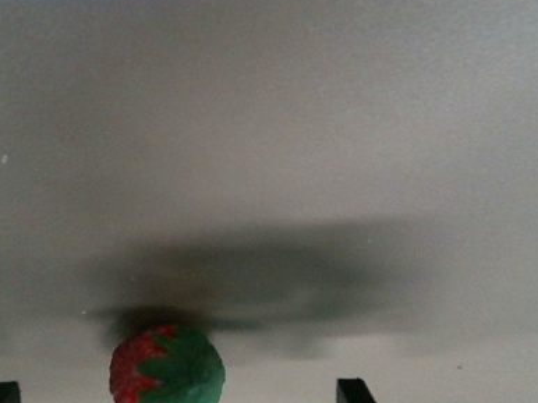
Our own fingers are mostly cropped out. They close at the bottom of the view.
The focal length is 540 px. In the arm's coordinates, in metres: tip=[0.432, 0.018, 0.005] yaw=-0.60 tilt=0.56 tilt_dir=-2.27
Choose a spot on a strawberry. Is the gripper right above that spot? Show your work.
Strawberry: pixel (166, 371)
Going straight down, the gripper lands at: (179, 389)
Error right in the image ≈ -0.003 m
Error up in the image ≈ 0.016 m
Image right, in the arm's axes = (cos(yaw), sin(yaw)) = (cos(-0.60), sin(-0.60)) = (0.825, -0.565)
Image up, in the arm's axes = (-sin(yaw), cos(yaw)) = (0.565, 0.825)
Move = error right * image right + error up * image up = -0.003 * (0.825, -0.565) + 0.016 * (0.565, 0.825) = (0.007, 0.015) m
Target = tip + move = (0.432, 0.018) + (0.007, 0.015) = (0.439, 0.033) m
Length of the move = sqrt(0.007^2 + 0.015^2) = 0.017 m
Lined up (within 0.02 m)? 0.017 < 0.02, so yes
